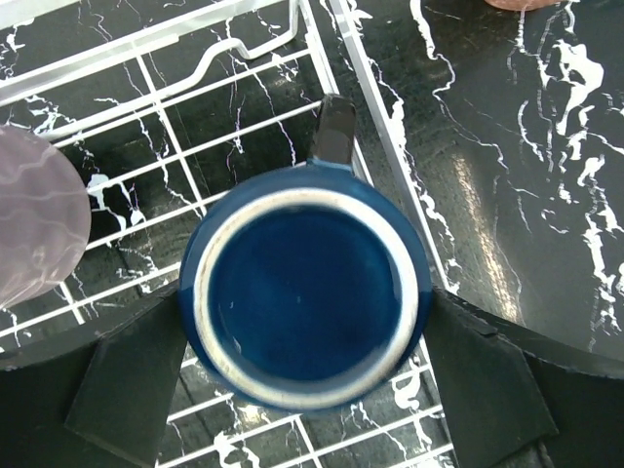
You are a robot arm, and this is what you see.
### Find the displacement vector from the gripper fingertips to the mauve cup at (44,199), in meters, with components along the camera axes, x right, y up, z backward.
(-0.113, 0.036, -0.011)

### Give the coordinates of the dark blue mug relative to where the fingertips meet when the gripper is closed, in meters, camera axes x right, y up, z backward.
(0.000, 0.006, 0.028)

